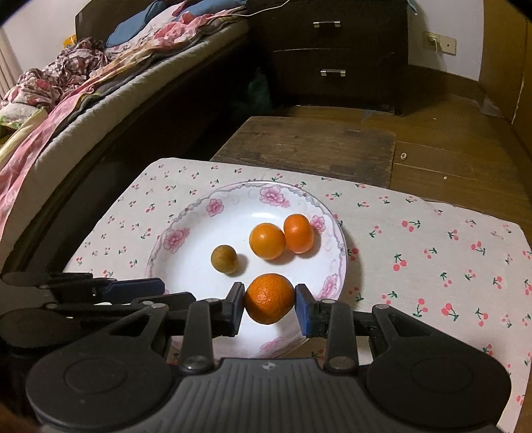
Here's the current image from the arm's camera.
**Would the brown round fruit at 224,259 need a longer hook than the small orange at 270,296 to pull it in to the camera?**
yes

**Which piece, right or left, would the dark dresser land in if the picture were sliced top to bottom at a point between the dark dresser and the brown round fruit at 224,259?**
right

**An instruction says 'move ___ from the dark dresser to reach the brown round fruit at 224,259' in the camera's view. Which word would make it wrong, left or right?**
right

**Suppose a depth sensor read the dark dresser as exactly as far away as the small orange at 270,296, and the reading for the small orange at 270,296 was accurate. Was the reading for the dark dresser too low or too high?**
too low

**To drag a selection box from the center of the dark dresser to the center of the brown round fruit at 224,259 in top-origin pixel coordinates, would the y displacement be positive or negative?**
positive

